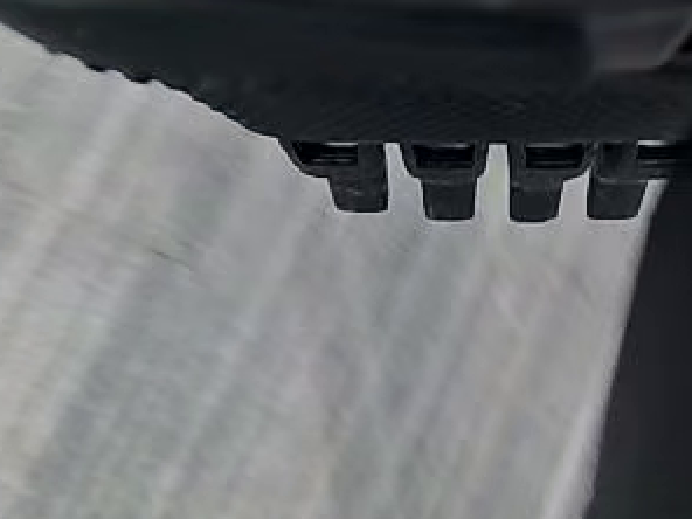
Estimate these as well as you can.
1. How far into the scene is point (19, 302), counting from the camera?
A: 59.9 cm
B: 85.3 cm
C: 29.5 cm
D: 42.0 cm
A
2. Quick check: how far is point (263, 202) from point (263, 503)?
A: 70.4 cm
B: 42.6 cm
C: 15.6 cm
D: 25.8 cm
D
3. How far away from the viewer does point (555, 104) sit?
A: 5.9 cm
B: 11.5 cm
A
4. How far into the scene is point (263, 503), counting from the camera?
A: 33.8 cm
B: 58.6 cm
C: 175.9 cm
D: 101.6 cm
B
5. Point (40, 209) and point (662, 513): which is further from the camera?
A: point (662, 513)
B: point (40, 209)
B
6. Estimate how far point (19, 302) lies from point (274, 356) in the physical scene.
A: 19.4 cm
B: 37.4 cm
A
